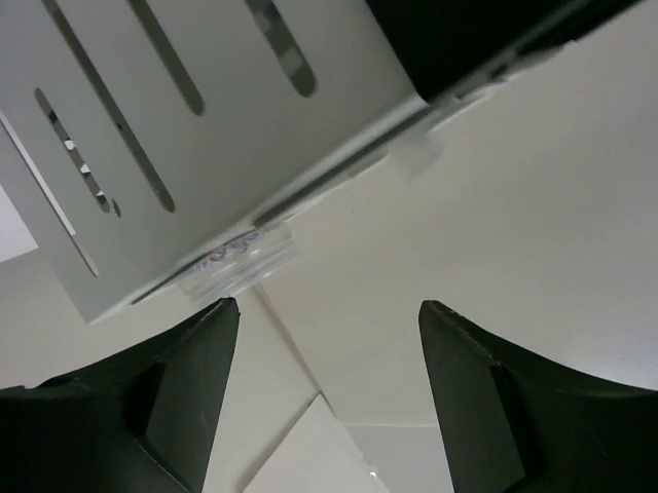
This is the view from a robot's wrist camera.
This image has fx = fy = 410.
Q1. What's the z-distance of the white organiser @ (154, 154) from the camera?
a) 196 millimeters
b) 121 millimeters
c) 316 millimeters
d) 511 millimeters
A1. b)

Q2. Which one is less deep in the scene, pixel (432, 72) or pixel (218, 245)?
a) pixel (218, 245)
b) pixel (432, 72)
A2. b)

Q3. Estimate the true distance between pixel (218, 245) and pixel (47, 371).
a) 2080 millimeters
b) 863 millimeters
c) 556 millimeters
d) 1340 millimeters
A3. c)

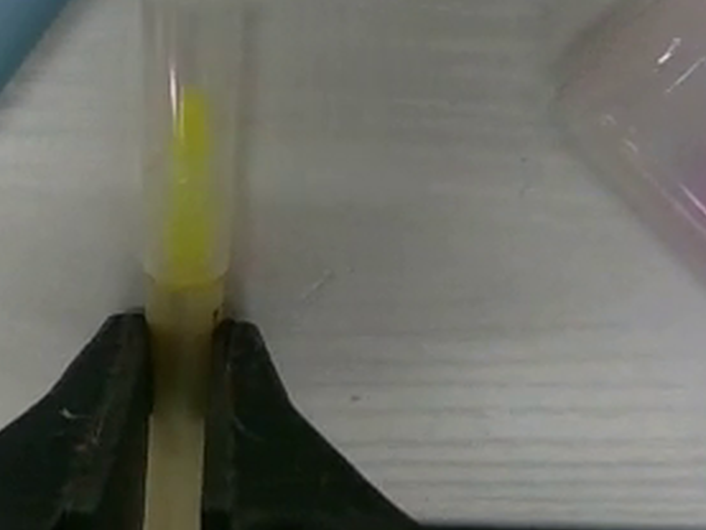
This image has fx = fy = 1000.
Q4. What's the z-distance of the yellow pen @ (189, 110) from the camera?
a) 128 millimeters
b) 59 millimeters
A4. a)

Q5. Which one is less deep in the scene, pixel (11, 126) or pixel (225, 411)?
a) pixel (225, 411)
b) pixel (11, 126)
A5. a)

Q6. Estimate the true distance between the yellow pen @ (189, 110) and pixel (572, 493).
a) 28 millimeters
b) 41 millimeters
c) 90 millimeters
d) 61 millimeters
A6. c)

